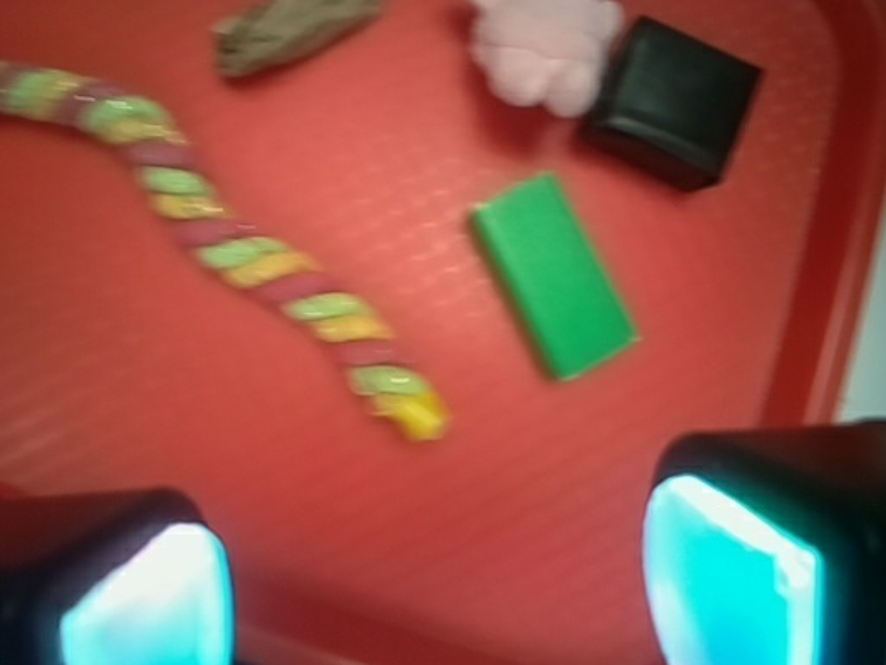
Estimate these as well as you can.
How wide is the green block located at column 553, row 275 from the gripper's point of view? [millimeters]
about 31 millimeters
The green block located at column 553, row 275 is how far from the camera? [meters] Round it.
about 0.17 meters
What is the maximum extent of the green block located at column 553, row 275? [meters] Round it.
about 0.06 meters
